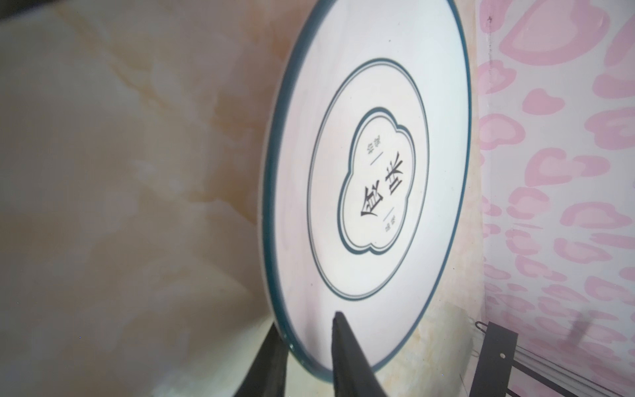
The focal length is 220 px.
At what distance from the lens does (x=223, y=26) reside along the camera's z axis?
7.0 cm

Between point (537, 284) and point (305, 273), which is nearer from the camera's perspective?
point (305, 273)

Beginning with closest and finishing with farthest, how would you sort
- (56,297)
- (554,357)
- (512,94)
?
(56,297) → (512,94) → (554,357)

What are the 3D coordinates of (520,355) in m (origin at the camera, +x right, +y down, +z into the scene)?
(0.679, 0.470, 0.710)

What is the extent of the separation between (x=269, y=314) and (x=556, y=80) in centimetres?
37.2

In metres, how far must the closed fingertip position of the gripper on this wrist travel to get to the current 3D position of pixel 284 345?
0.020

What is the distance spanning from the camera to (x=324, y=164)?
98 mm

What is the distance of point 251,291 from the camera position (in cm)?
9.2

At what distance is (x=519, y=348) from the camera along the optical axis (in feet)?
2.338

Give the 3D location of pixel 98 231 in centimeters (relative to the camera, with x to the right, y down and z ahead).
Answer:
(-5.5, 0.8, 5.7)

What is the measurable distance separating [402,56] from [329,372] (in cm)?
15.2

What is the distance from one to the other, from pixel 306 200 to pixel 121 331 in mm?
70

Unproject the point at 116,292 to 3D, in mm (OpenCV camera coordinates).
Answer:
(-54, 25, 62)

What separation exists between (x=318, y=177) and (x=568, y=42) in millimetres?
320

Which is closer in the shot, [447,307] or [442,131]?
[442,131]

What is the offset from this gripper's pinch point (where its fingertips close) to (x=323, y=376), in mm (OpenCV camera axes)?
(7, 20, 0)

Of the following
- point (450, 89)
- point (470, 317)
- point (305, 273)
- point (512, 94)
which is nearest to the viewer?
point (305, 273)

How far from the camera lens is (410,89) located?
0.137 meters

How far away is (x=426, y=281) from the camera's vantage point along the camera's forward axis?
183 millimetres

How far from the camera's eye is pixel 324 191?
10.2 cm

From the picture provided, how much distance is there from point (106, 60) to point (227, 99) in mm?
30

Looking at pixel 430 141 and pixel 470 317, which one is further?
pixel 470 317

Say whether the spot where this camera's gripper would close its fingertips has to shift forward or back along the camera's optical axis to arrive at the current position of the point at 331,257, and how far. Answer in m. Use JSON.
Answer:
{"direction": "forward", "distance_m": 0.018}

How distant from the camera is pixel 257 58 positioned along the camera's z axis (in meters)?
0.079

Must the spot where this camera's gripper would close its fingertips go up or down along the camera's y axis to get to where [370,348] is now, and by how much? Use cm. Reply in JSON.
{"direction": "down", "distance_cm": 3.1}

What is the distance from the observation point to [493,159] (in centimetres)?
35.0

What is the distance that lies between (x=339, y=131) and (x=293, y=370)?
117 mm
